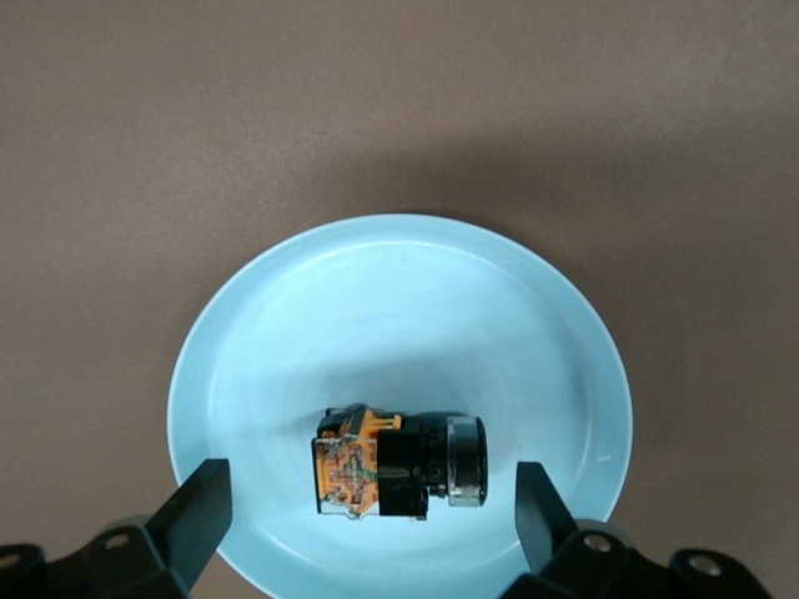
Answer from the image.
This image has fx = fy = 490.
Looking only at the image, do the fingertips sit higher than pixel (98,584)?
yes
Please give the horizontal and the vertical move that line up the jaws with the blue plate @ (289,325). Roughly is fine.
left by 4 cm and up by 5 cm
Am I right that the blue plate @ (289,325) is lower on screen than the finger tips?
no
